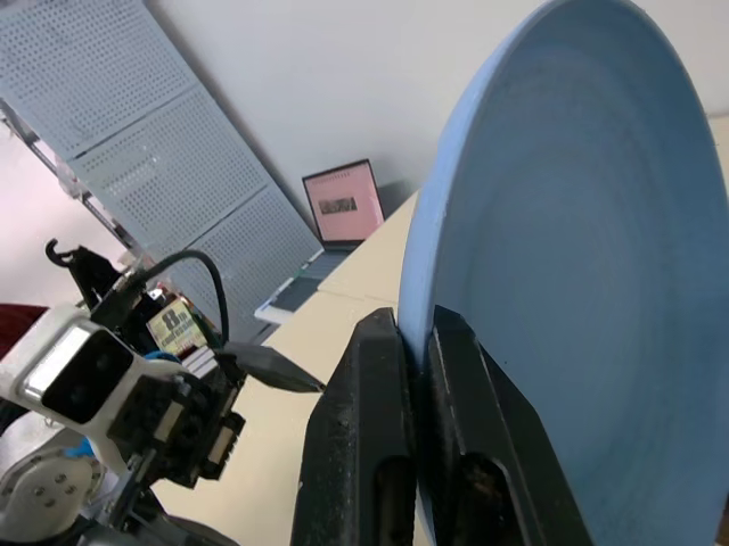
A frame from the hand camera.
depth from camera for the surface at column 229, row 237 Around 127.6 centimeters.
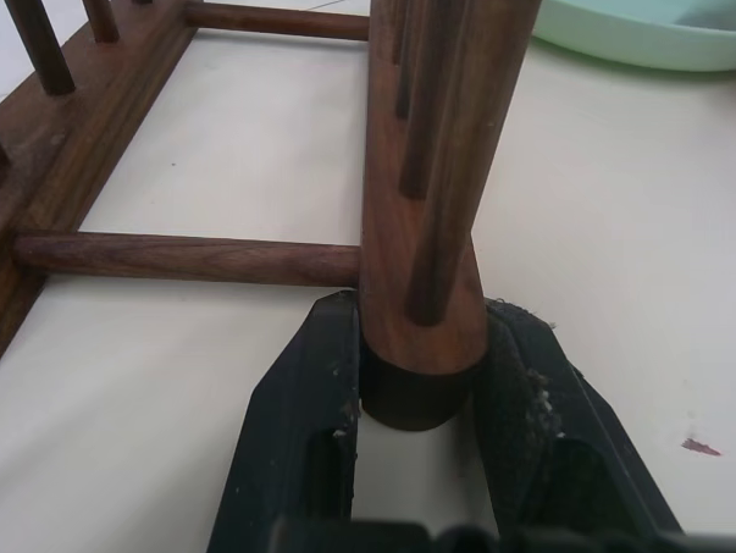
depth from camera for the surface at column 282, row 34 Around 20.3 centimeters.
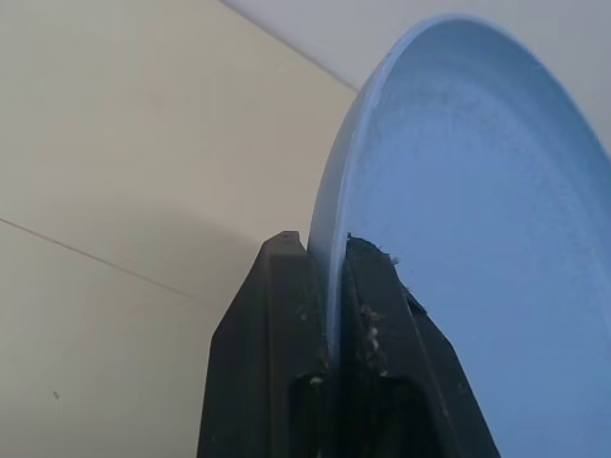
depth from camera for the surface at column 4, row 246 Around 23.1 centimeters.
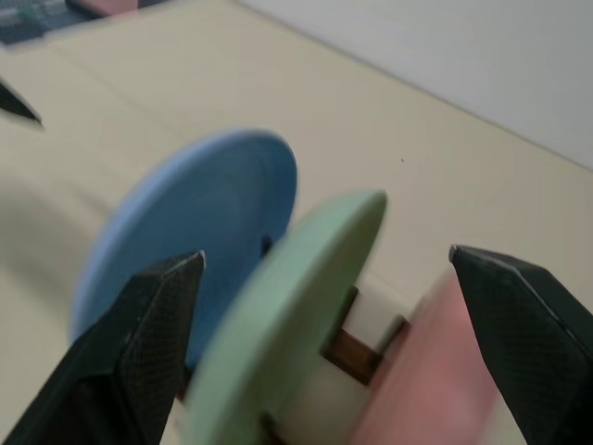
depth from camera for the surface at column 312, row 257 Around 13.5 centimeters.
